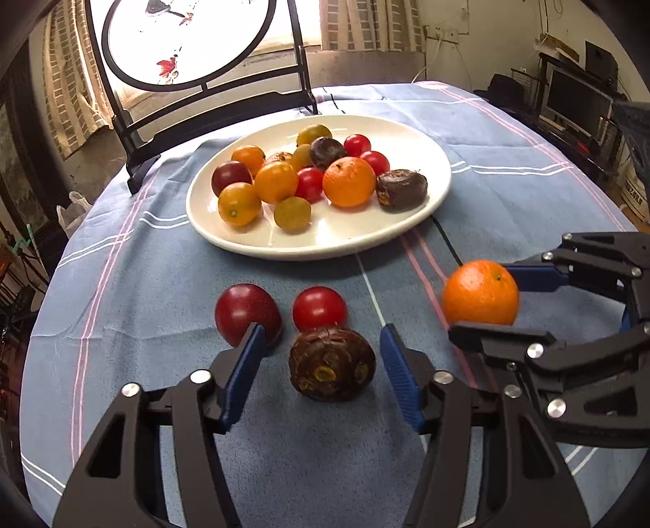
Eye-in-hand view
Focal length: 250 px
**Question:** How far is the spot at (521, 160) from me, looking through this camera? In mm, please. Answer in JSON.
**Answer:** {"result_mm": 255}

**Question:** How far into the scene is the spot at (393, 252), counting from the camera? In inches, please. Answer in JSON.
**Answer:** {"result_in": 7.0}

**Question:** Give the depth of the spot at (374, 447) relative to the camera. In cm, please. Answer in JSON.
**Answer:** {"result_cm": 9.9}

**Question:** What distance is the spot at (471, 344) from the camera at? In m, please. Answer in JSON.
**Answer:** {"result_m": 0.101}

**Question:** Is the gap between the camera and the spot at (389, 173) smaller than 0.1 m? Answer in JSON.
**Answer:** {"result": false}

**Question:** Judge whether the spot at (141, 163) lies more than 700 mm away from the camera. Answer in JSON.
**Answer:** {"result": false}

